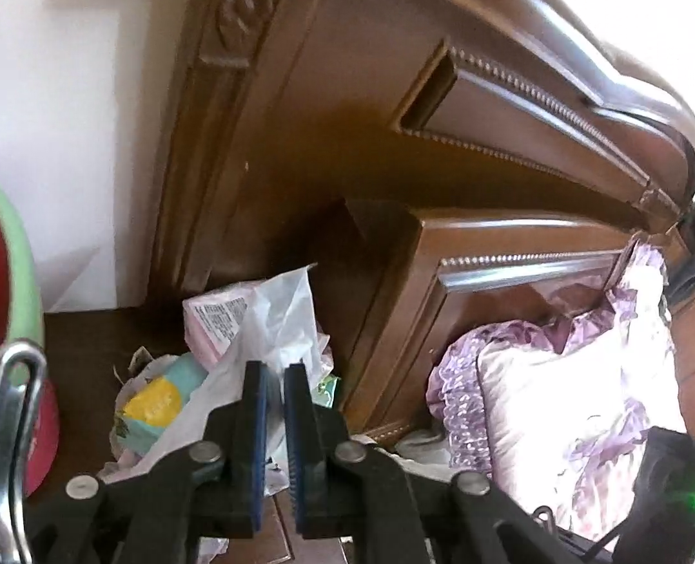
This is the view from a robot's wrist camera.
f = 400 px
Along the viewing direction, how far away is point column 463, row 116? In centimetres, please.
Approximately 29.4 centimetres.
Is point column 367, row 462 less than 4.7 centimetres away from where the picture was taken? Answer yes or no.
No.
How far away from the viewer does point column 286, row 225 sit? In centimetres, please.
Approximately 35.1 centimetres.
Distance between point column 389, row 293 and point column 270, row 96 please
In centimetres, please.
Approximately 17.9 centimetres.
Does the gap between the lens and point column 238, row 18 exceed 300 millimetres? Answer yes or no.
No.
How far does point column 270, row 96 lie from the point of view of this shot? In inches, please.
Approximately 8.2 inches.
